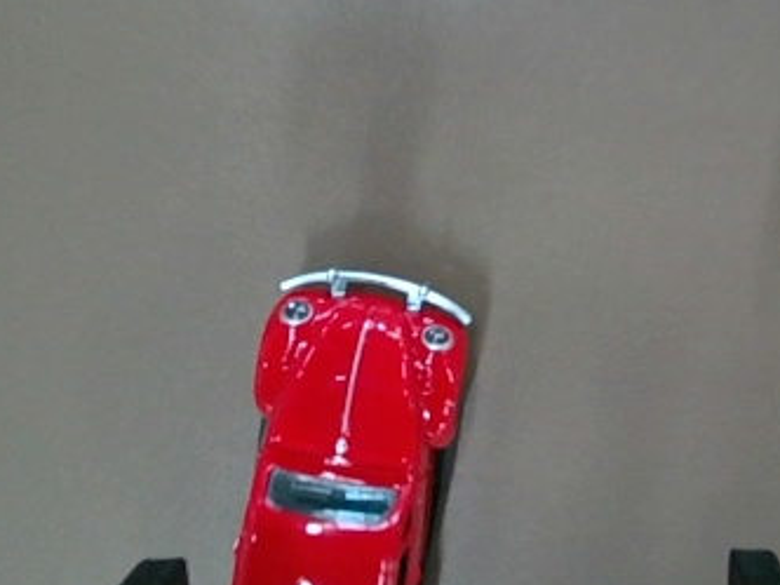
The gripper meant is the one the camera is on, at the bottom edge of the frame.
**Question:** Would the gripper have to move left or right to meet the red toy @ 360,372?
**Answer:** Left.

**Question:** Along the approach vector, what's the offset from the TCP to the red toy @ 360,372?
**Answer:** Around 2.8 cm.

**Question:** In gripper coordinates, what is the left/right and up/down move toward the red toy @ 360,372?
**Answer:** Left: 2.3 cm, up: 3.0 cm.

